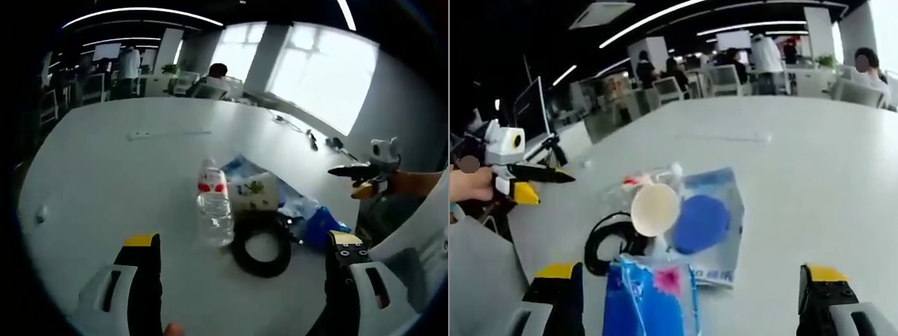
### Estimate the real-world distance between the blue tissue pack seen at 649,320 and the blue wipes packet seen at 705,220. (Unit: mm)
165

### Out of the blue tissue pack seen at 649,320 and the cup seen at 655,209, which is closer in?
blue tissue pack

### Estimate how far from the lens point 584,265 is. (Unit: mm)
259

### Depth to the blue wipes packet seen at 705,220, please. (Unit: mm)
271

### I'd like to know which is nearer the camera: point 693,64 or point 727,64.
point 727,64

